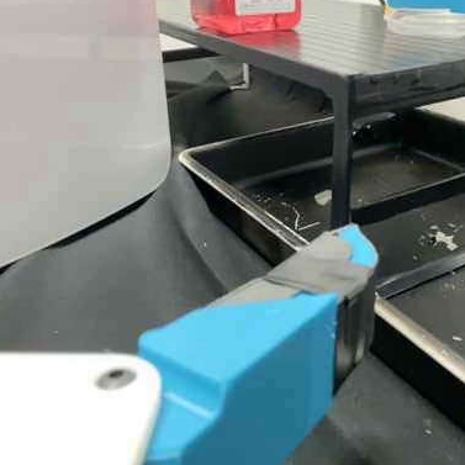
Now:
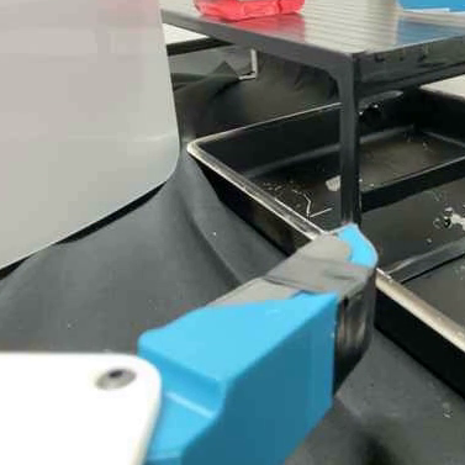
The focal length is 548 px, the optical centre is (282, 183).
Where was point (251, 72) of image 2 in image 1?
[242, 82]
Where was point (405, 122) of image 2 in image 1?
[393, 139]
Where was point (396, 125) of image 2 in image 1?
[385, 141]
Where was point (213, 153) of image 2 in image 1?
[205, 163]
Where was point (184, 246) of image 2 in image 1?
[173, 255]
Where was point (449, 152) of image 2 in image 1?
[437, 171]
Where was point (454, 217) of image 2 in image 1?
[439, 235]
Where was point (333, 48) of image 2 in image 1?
[329, 68]
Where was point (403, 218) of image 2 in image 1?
[390, 235]
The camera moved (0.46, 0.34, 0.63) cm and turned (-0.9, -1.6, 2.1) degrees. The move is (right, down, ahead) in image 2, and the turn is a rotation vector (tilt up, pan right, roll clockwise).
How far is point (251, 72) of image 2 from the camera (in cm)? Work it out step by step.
Same point in image 1: (242, 82)
Lens distortion: small
Corrected for the turn = (242, 82) rotated by (0.9, 1.6, -2.1) degrees = (253, 75)
Disparity in y = 75 − 72 = 3 px, too small to triangulate
Depth ≈ 88.9 cm
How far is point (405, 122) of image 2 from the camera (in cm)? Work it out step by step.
Same point in image 1: (393, 139)
Lens distortion: small
Corrected for the turn = (393, 139) rotated by (0.9, 1.6, -2.1) degrees = (407, 126)
Disparity in y = 126 − 122 = 4 px, too small to triangulate
Depth ≈ 61.0 cm
